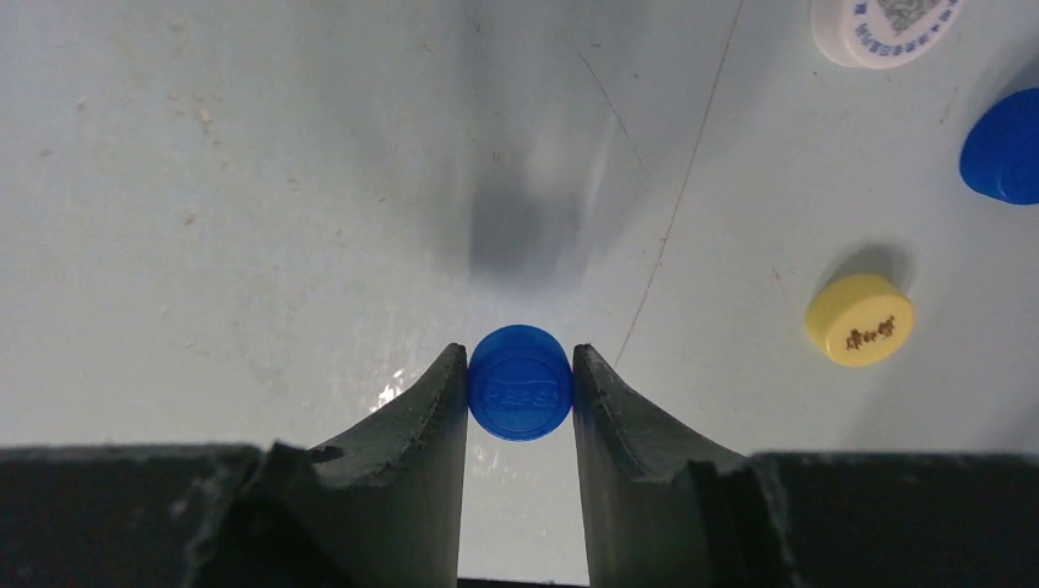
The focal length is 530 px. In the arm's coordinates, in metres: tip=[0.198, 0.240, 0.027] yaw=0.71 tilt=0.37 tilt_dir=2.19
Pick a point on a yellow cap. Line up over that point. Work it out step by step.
Yellow cap: at (860, 319)
Going straight down, the gripper lands at: (521, 357)
Offset right in the picture: about 0.107 m
Offset up in the picture: about 0.000 m
Picture right, in the arm's axes = (cos(yaw), sin(yaw)) = (cos(0.71), sin(0.71)) = (0.758, 0.652)
Picture up, in the arm's axes = (-sin(yaw), cos(yaw)) = (-0.652, 0.758)
Move = offset right * picture right + offset up * picture up = 0.107 * (0.758, 0.652) + 0.000 * (-0.652, 0.758) = (0.081, 0.070) m
Goal = tip + move = (0.198, 0.240) + (0.081, 0.070) = (0.279, 0.310) m
Distance to move = sqrt(0.081^2 + 0.070^2) = 0.107 m
Already lined up (within 0.02 m)? 0.107 >= 0.02, so no
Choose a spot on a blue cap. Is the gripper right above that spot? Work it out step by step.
Blue cap: at (521, 376)
Going straight down, the gripper lands at: (521, 357)
Offset right in the picture: about 0.000 m
Offset up in the picture: about 0.005 m (measured parallel to the ground, though from here the point appears below the landing spot)
Picture right, in the arm's axes = (cos(yaw), sin(yaw)) = (cos(0.71), sin(0.71)) = (0.758, 0.652)
Picture up, in the arm's axes = (-sin(yaw), cos(yaw)) = (-0.652, 0.758)
Move = offset right * picture right + offset up * picture up = 0.000 * (0.758, 0.652) + 0.005 * (-0.652, 0.758) = (-0.003, 0.004) m
Goal = tip + move = (0.198, 0.240) + (-0.003, 0.004) = (0.195, 0.244) m
Distance to move = sqrt((-0.003)^2 + 0.004^2) = 0.005 m
Lined up (within 0.02 m)? 0.005 < 0.02, so yes
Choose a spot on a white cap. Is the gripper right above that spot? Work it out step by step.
White cap: at (875, 33)
Going straight down, the gripper lands at: (521, 357)
Offset right in the picture: about 0.085 m
Offset up in the picture: about 0.082 m
Picture right, in the arm's axes = (cos(yaw), sin(yaw)) = (cos(0.71), sin(0.71)) = (0.758, 0.652)
Picture up, in the arm's axes = (-sin(yaw), cos(yaw)) = (-0.652, 0.758)
Move = offset right * picture right + offset up * picture up = 0.085 * (0.758, 0.652) + 0.082 * (-0.652, 0.758) = (0.011, 0.118) m
Goal = tip + move = (0.198, 0.240) + (0.011, 0.118) = (0.209, 0.358) m
Distance to move = sqrt(0.011^2 + 0.118^2) = 0.119 m
Lined up (within 0.02 m)? 0.119 >= 0.02, so no
